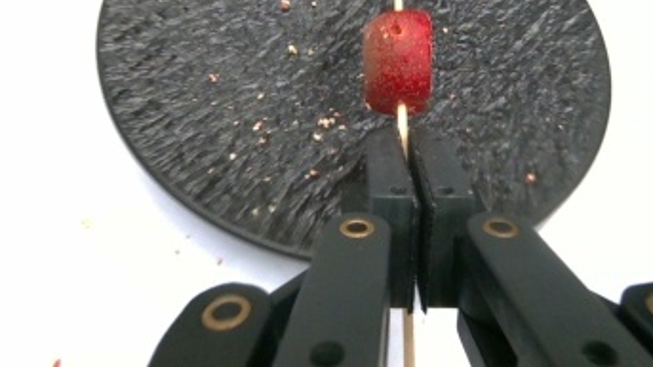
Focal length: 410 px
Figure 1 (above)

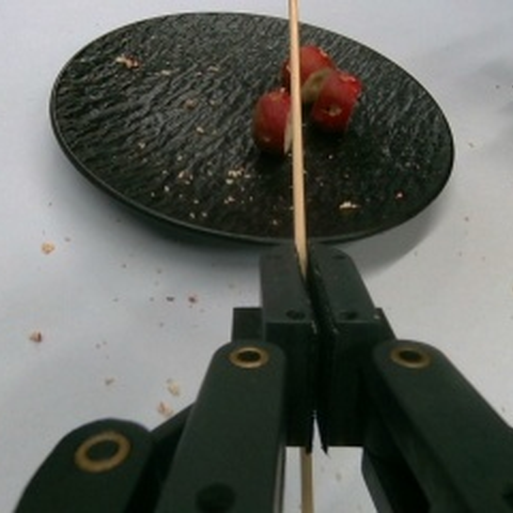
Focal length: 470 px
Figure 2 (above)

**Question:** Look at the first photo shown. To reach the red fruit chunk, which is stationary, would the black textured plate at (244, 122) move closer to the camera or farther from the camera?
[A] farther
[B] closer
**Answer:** B

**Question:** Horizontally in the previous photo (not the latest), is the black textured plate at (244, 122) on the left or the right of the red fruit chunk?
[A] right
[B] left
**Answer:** B

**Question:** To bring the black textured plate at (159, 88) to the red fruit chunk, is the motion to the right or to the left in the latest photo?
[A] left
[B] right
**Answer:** B

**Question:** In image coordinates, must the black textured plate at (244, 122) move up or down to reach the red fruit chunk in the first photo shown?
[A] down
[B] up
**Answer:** B

